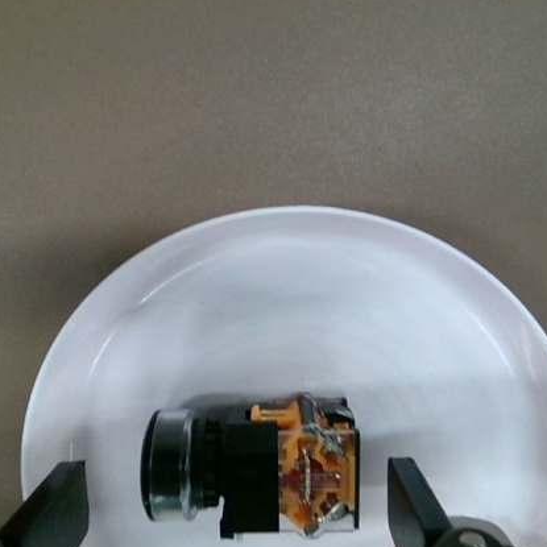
Tell me how far the end effector's fingertips are from the orange switch @ x=248, y=476. In inches, please.
0.3
